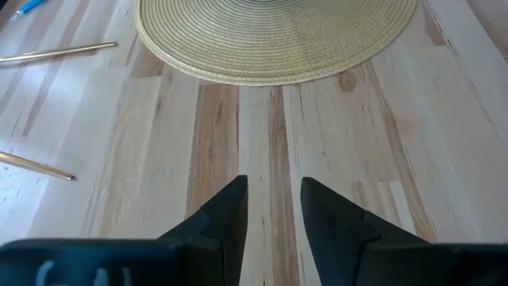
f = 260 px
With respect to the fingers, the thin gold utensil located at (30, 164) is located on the left.
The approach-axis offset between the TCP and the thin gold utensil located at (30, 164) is 0.130 meters.
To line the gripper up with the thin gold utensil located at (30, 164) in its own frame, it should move 0.230 meters left and 0.046 meters down.
